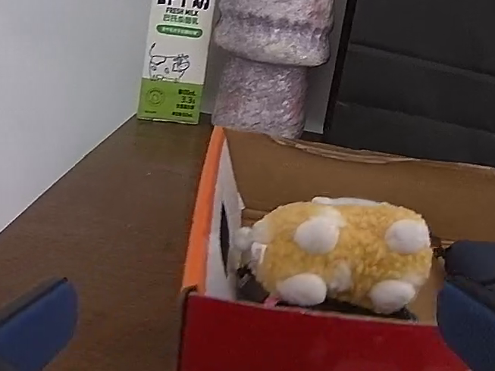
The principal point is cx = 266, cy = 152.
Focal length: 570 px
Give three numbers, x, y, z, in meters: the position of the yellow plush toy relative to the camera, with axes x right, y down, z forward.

[0.052, 0.057, 0.290]

